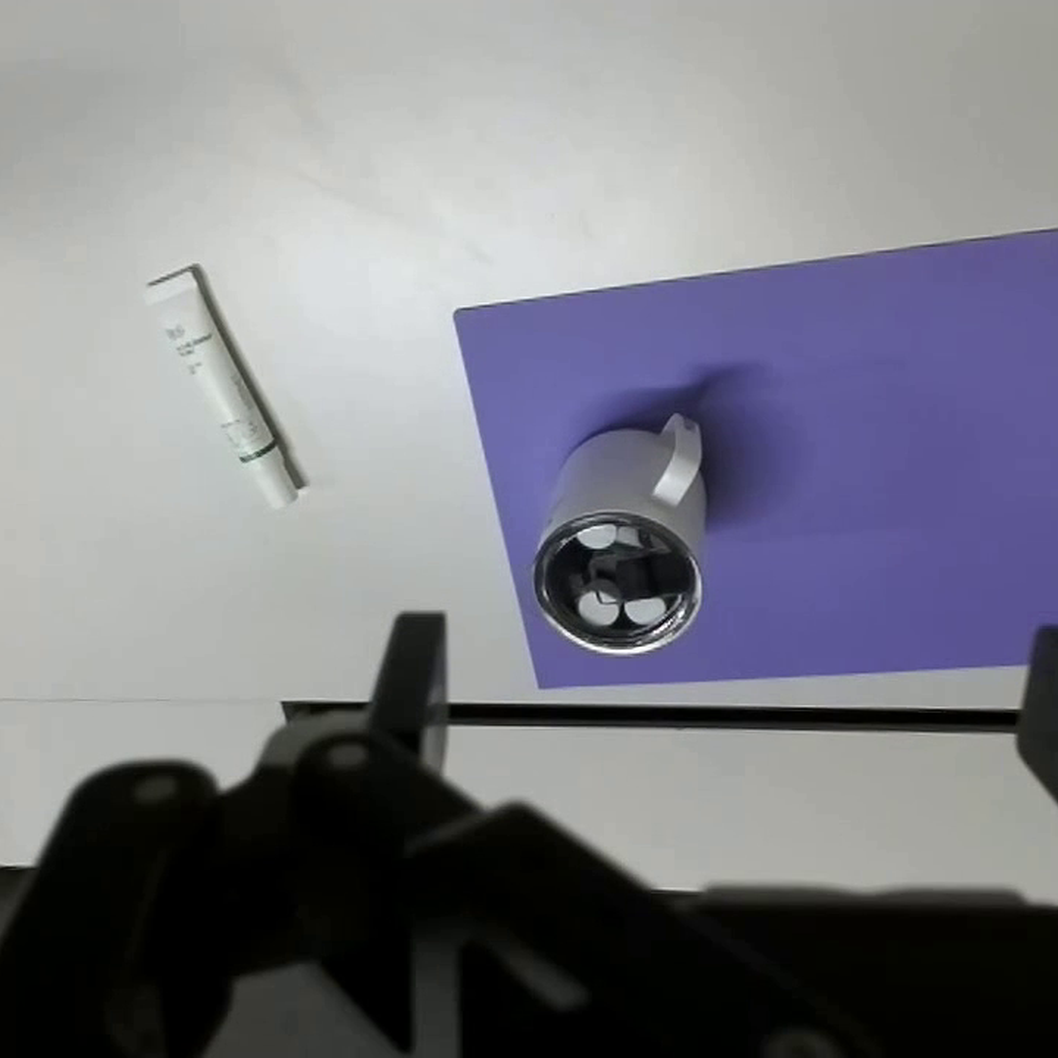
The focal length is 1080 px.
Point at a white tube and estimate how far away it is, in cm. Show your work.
Location: (177, 296)
Opposite edges: (167, 275), (276, 508)
Size in pixels = sqrt((276 - 167)^2 + (508 - 275)^2) = 257 px
True size: about 14.3 cm
Depth = focal length * true size / size in pixels = 1080 * 14.3 / 257 = 60.1 cm
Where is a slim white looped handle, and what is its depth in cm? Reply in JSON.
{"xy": [686, 438], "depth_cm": 53.9}
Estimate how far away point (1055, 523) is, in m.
0.593
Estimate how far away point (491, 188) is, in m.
0.542
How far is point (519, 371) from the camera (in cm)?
59.3
